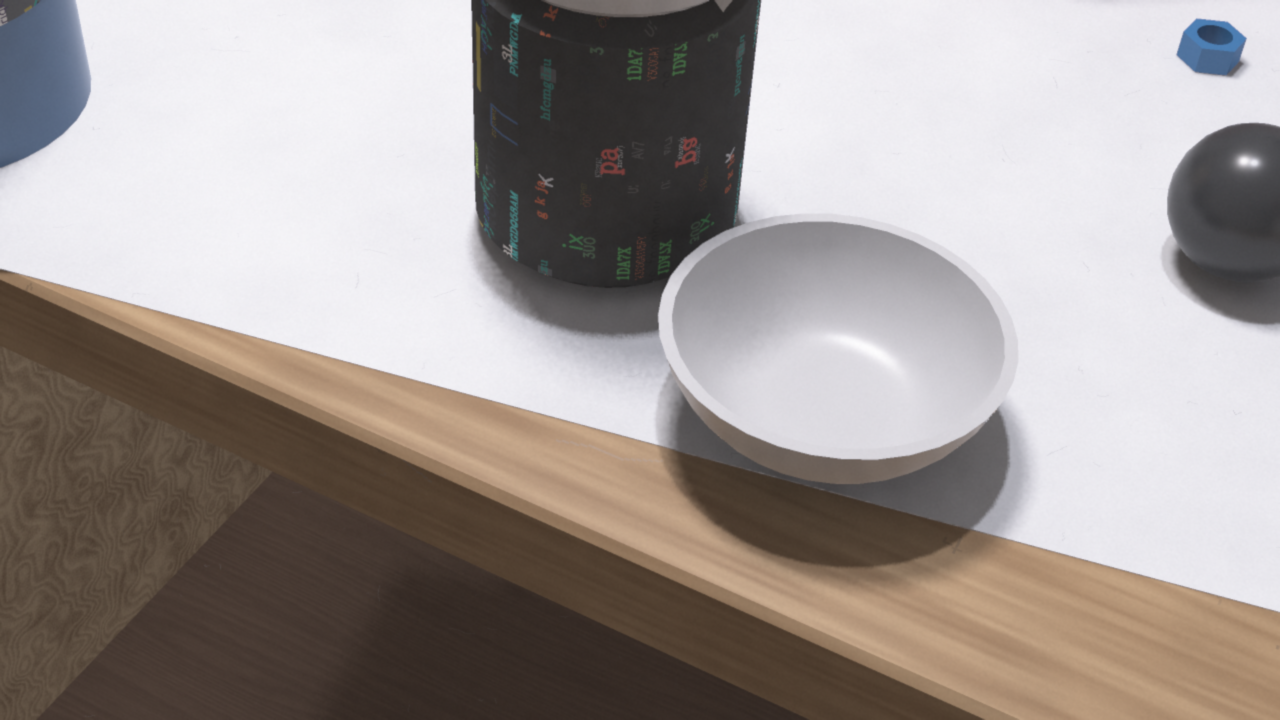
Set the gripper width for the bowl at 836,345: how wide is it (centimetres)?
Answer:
8 centimetres.
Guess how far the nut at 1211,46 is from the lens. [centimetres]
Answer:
52 centimetres.
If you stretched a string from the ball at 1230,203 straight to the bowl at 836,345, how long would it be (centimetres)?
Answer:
10 centimetres.
